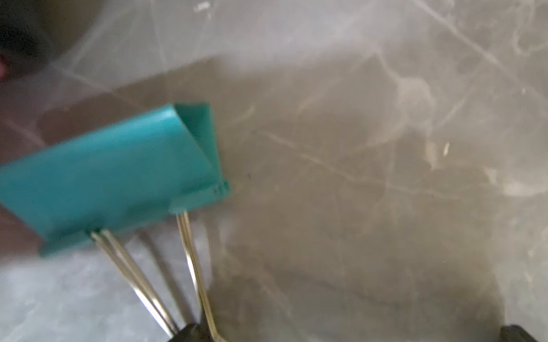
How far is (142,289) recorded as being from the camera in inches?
4.30

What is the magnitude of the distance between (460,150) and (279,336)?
0.078 m

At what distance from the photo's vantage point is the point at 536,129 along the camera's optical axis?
0.076 m

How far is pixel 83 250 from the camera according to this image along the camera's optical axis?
0.112m

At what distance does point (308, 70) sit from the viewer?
0.089 m

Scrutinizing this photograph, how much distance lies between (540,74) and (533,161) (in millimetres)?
24

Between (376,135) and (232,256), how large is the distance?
0.056 meters

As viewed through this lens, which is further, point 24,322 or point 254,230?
point 24,322

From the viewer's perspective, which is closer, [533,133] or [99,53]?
[533,133]

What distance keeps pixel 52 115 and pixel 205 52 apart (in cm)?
4.8

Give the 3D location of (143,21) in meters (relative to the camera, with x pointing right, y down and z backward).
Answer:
(-0.035, -0.040, -0.098)

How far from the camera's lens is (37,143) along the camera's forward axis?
4.34 inches

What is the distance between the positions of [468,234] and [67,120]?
12.3cm

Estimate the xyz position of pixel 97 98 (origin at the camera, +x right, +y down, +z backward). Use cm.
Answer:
(-4.9, -2.0, -10.4)

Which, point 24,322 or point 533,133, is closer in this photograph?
point 533,133

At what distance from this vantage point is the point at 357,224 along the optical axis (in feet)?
0.299

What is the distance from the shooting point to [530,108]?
0.247ft

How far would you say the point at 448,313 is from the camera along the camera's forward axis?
88 mm

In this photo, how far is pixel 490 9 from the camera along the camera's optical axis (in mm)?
75

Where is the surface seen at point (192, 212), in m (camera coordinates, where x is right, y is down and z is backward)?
(-0.023, 0.012, -0.102)
